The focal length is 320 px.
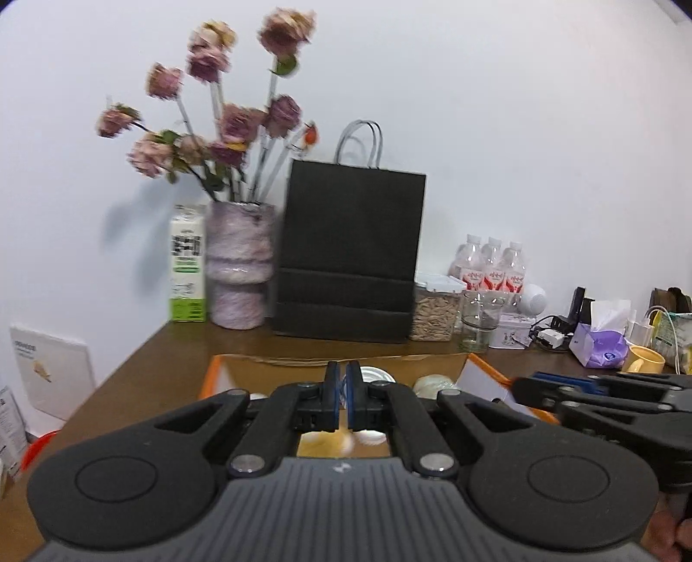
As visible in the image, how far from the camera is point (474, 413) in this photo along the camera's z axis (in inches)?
3.33

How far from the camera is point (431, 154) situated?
25.88 inches

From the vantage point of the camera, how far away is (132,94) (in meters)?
0.558

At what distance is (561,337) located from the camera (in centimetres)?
65.8

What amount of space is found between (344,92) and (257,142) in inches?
9.47

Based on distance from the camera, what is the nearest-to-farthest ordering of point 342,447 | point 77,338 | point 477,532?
point 477,532, point 342,447, point 77,338

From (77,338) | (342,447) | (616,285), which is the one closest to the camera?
(342,447)

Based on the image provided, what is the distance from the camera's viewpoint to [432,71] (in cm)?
60.5

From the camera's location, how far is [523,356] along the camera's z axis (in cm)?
59.8

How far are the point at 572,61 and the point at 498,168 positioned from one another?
515mm

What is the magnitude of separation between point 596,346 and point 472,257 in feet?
1.176

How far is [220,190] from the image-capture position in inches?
21.30

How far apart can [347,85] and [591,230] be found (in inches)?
30.57

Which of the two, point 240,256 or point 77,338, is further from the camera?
point 77,338

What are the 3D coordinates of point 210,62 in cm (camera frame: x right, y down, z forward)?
(-19.0, -32.4, 34.6)

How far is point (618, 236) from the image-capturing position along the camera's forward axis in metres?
0.743

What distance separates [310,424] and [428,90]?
0.750 meters

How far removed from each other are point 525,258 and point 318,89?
645 mm

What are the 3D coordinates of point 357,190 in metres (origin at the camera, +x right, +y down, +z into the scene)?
(0.024, -0.179, 0.566)

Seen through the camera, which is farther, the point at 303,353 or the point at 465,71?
the point at 465,71

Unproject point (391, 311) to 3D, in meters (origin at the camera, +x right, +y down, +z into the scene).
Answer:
(0.091, 0.043, 0.613)

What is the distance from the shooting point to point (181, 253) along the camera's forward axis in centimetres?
57.1
